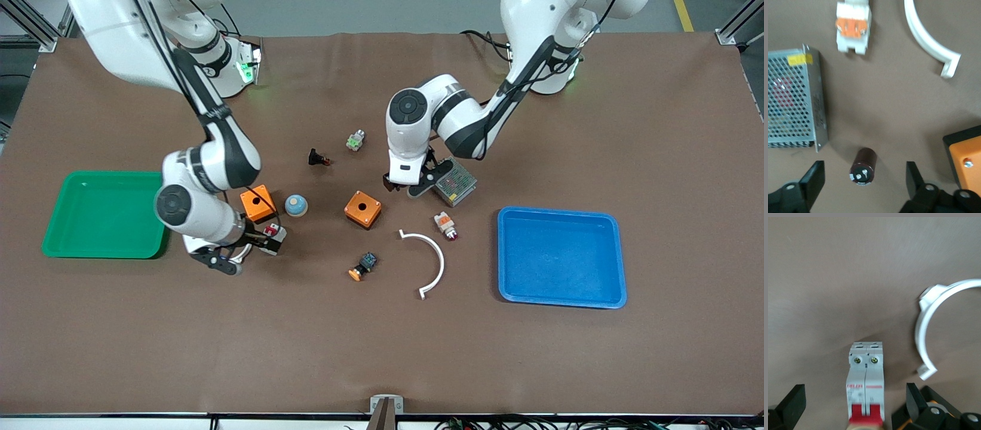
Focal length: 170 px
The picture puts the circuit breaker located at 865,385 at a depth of 16 cm.
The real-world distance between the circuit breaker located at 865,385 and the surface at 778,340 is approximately 14 cm.
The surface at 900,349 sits 22 cm from the camera.
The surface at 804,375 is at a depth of 23 cm.
